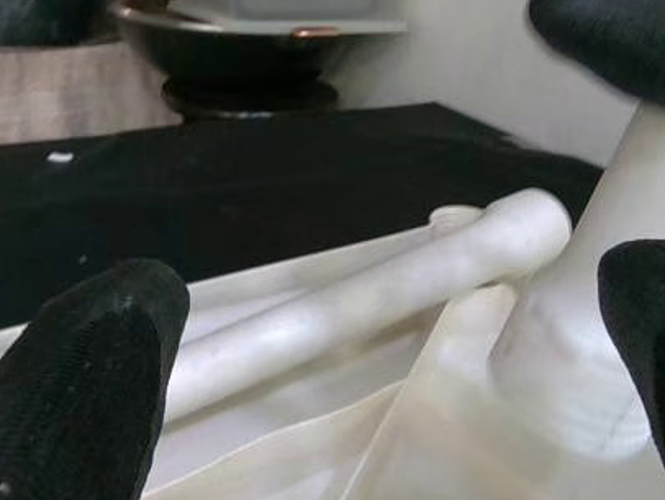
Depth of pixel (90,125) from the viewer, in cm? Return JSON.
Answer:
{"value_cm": 101.5}
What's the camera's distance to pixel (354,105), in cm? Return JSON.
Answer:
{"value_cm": 99.4}
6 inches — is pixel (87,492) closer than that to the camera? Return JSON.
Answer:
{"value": true}
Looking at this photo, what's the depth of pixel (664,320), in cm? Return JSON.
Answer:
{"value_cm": 8.2}
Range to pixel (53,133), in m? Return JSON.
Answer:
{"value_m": 1.001}
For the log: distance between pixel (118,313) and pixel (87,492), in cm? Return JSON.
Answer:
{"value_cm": 2.0}
